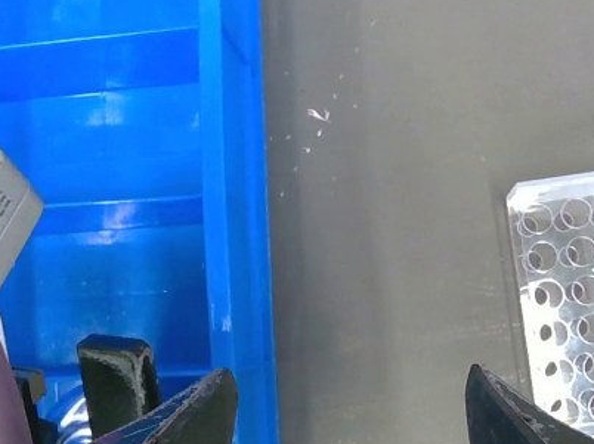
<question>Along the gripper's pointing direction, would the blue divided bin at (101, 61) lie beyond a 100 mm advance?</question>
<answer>yes</answer>
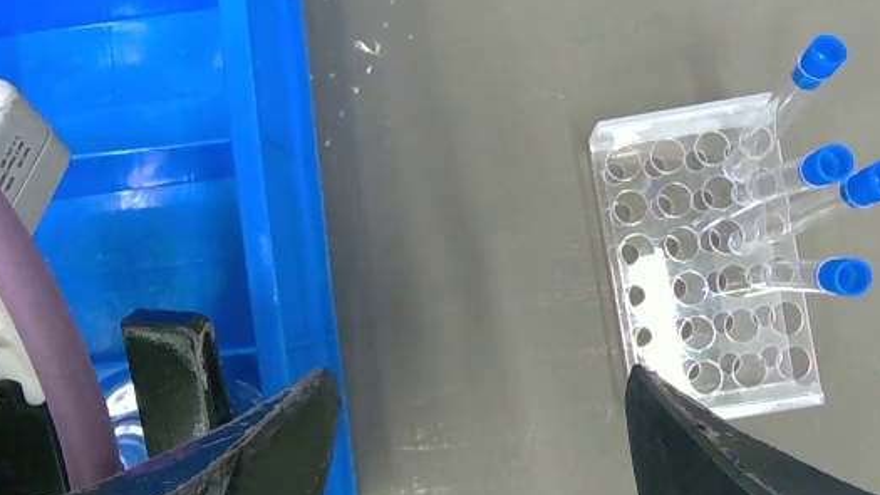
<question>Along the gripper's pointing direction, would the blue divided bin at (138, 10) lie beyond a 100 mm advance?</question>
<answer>yes</answer>
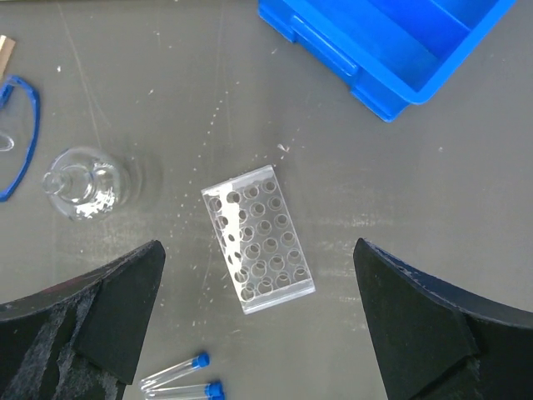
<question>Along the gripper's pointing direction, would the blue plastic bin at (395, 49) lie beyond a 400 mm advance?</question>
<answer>no</answer>
